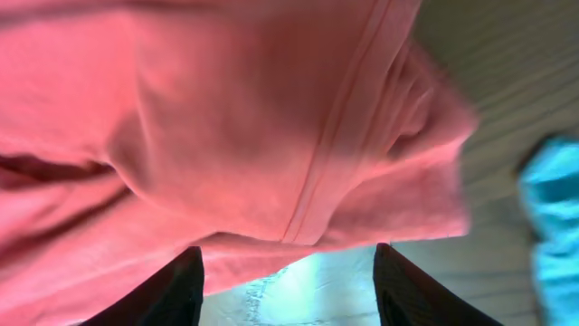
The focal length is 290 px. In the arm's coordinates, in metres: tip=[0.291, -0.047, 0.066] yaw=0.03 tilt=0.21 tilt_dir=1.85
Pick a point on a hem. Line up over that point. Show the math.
Hem: pixel (318, 187)
Going straight down, the gripper lands at: (293, 198)
Gap right in the picture ~ 0.013 m
Gap up in the picture ~ 0.007 m
Picture right, in the arm's axes = (cos(yaw), sin(yaw)) = (cos(0.03), sin(0.03)) = (1.000, 0.030)
Picture up, in the arm's axes = (-sin(yaw), cos(yaw)) = (-0.030, 1.000)
Move = gap right * picture right + gap up * picture up = 0.013 * (1.000, 0.030) + 0.007 * (-0.030, 1.000) = (0.013, 0.007) m
Goal = tip + move = (0.291, -0.047) + (0.013, 0.007) = (0.304, -0.040) m
Length of the move = sqrt(0.013**2 + 0.007**2) = 0.015 m
Lined up to begin with (within 0.02 m)? 0.015 < 0.02, so yes
